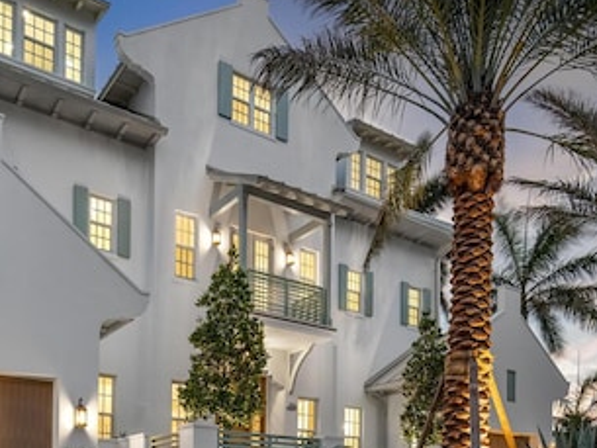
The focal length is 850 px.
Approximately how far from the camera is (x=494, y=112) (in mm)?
11153

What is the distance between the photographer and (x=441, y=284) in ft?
94.6

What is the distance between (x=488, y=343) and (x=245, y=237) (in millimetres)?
9103

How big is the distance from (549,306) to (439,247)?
721 cm

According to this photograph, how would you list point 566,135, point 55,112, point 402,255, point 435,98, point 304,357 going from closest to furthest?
point 435,98
point 566,135
point 55,112
point 304,357
point 402,255

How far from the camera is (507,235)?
32977mm

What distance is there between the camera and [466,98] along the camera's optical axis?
443 inches

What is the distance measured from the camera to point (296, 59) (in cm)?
1257

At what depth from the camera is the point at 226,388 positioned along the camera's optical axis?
17.0m

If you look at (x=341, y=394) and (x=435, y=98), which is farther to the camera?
(x=341, y=394)

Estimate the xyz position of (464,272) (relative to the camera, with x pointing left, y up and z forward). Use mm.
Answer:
(-2055, -616, 10820)

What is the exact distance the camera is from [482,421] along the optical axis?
10.3 m

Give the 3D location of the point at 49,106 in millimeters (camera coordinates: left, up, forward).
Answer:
(5198, 2458, 17460)

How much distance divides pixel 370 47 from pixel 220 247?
9.01 m

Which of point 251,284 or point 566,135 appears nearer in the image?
point 566,135

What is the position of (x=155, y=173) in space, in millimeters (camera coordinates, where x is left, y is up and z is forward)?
(3242, 1151, 19077)

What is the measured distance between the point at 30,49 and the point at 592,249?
74.3 ft

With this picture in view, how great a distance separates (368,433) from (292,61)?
13730 mm

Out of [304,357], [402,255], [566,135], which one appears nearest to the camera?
[566,135]

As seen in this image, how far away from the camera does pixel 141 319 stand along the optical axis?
60.3 feet

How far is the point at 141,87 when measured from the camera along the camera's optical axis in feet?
64.6

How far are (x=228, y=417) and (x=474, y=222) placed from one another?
315 inches

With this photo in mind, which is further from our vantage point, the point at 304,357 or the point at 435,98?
the point at 304,357
